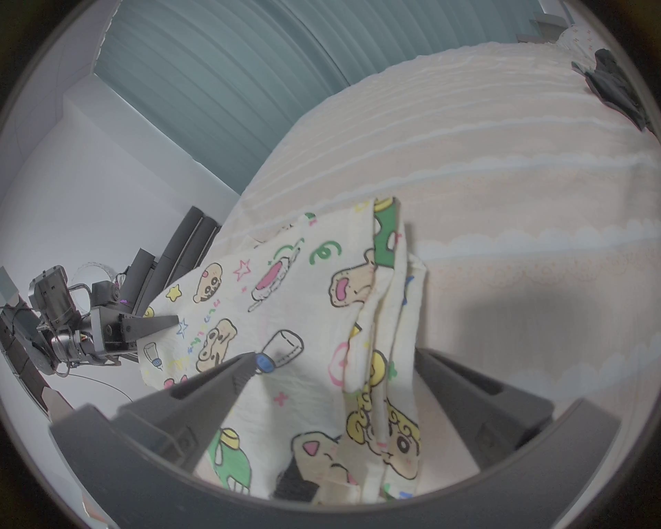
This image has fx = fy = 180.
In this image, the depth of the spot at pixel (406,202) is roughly 5.2 inches.
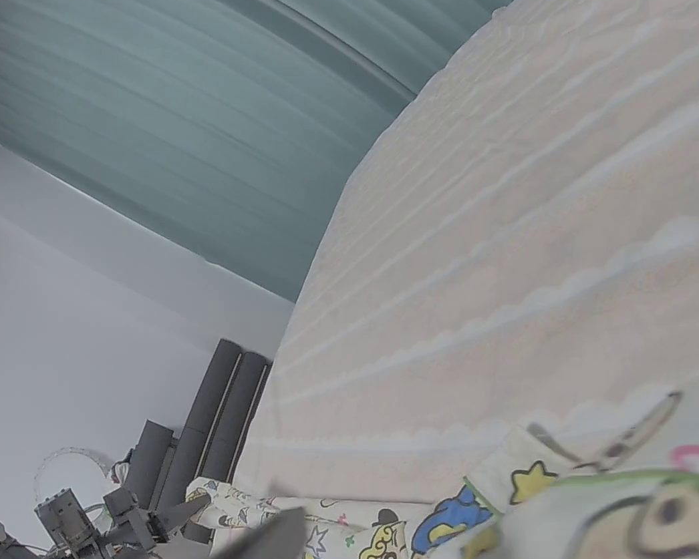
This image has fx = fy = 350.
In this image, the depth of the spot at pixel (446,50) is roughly 43.7 inches.
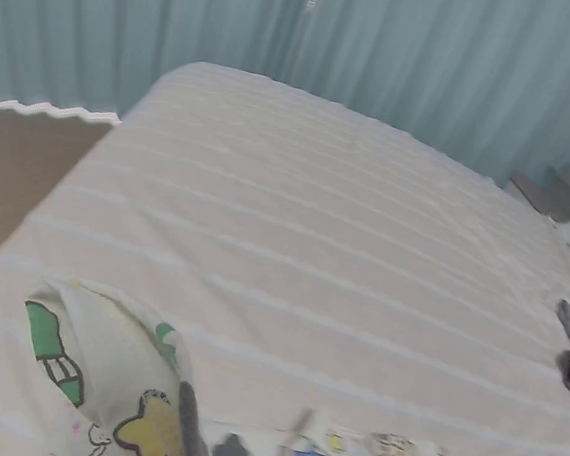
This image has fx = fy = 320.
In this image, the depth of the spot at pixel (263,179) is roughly 23.2 inches.
